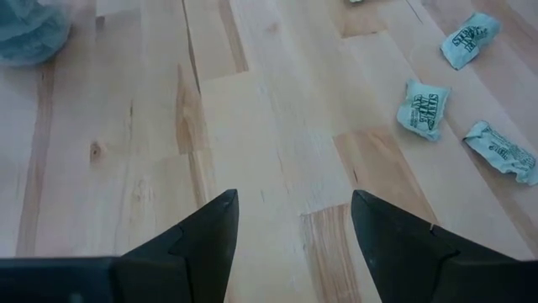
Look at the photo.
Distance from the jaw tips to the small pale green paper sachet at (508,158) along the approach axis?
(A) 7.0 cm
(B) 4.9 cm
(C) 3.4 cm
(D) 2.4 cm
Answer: A
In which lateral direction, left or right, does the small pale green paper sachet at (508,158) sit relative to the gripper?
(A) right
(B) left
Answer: A
